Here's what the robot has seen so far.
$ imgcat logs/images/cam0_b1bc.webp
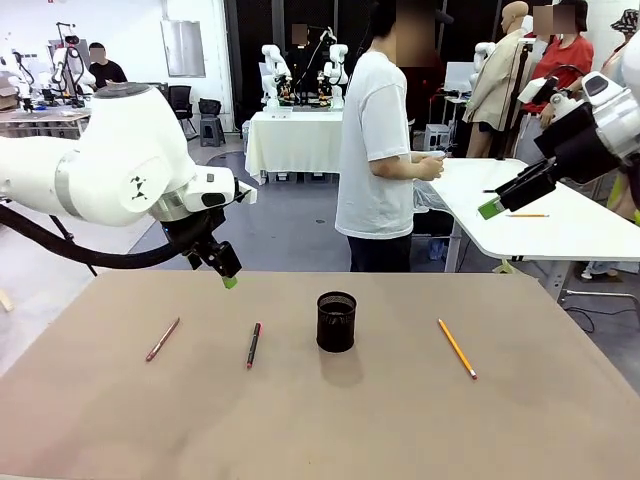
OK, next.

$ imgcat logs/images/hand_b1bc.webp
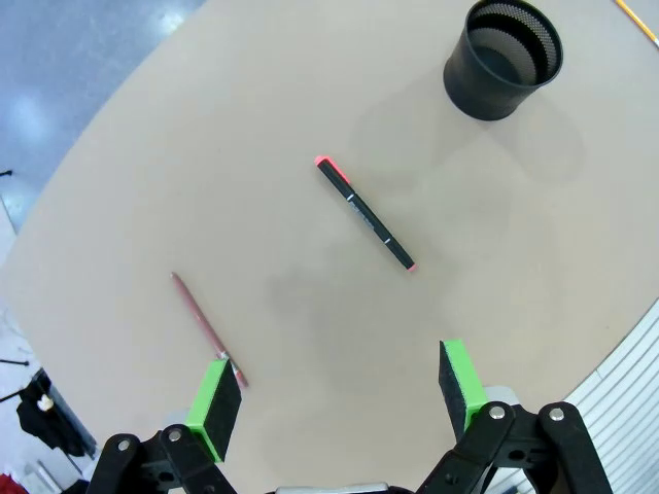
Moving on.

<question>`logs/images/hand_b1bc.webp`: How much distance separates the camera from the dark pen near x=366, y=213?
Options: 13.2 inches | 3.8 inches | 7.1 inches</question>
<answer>13.2 inches</answer>
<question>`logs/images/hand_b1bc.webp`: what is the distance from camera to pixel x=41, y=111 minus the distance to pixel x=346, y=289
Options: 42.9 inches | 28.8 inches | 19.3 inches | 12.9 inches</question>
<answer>42.9 inches</answer>
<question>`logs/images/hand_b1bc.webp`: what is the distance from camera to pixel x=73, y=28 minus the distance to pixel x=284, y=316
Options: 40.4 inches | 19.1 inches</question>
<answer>40.4 inches</answer>
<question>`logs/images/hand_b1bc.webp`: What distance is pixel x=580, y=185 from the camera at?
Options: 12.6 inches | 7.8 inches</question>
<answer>12.6 inches</answer>
